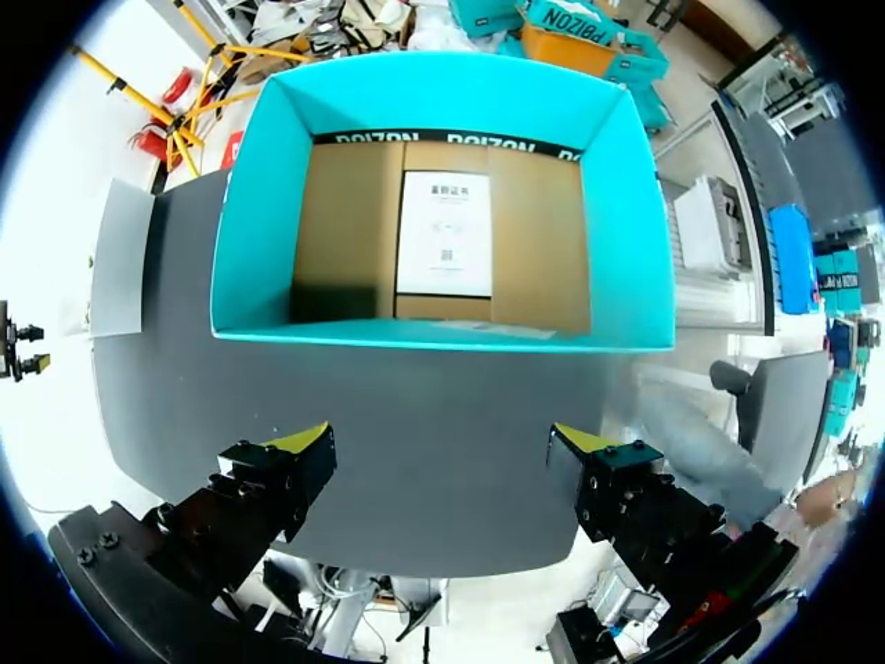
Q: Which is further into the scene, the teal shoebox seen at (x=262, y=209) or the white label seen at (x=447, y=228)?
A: The white label.
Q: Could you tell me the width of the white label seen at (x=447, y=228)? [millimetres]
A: 112 millimeters.
